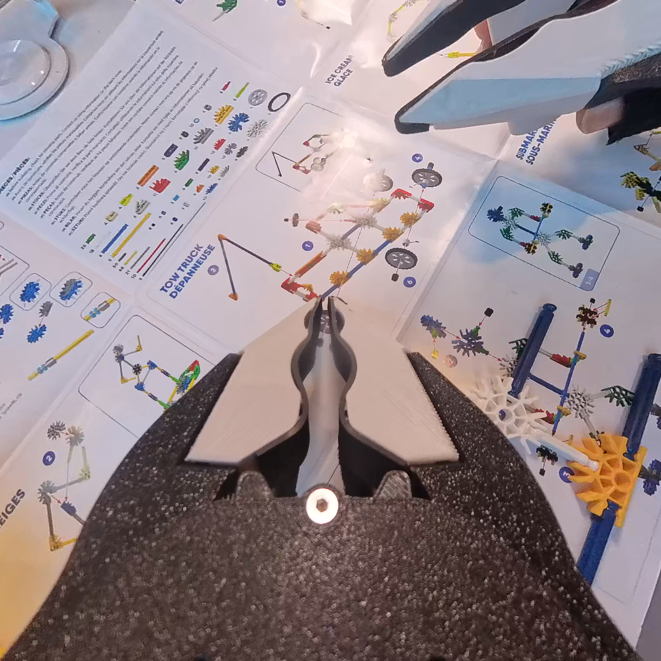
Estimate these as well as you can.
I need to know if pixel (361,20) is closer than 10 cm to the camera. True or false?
false
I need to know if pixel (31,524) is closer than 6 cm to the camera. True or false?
false
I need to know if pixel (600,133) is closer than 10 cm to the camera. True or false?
false
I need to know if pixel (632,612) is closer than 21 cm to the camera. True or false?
true
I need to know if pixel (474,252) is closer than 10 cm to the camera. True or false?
false
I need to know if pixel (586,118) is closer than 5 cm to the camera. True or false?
false
